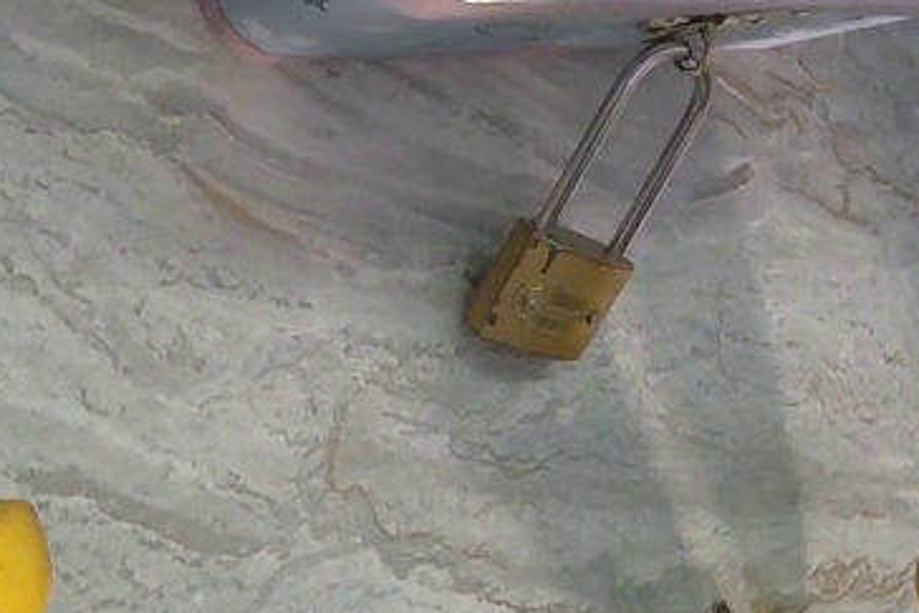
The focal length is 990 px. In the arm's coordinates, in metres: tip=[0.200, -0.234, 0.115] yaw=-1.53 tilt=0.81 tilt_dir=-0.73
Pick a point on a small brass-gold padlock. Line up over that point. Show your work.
Small brass-gold padlock: pixel (549, 291)
Going straight down, the gripper lands at: (137, 424)
Error right in the image ~ 0.079 m
Error up in the image ~ 0.024 m
Image right, in the arm's axes = (cos(yaw), sin(yaw)) = (cos(-1.53), sin(-1.53)) = (0.041, -0.999)
Image up, in the arm's axes = (-sin(yaw), cos(yaw)) = (0.999, 0.041)
Move = error right * image right + error up * image up = 0.079 * (0.041, -0.999) + 0.024 * (0.999, 0.041) = (0.027, -0.078) m
Goal = tip + move = (0.200, -0.234) + (0.027, -0.078) = (0.227, -0.312) m
Distance to move = sqrt(0.027**2 + (-0.078)**2) = 0.083 m
Lined up to begin with (within 0.02 m)? 0.083 >= 0.02, so no
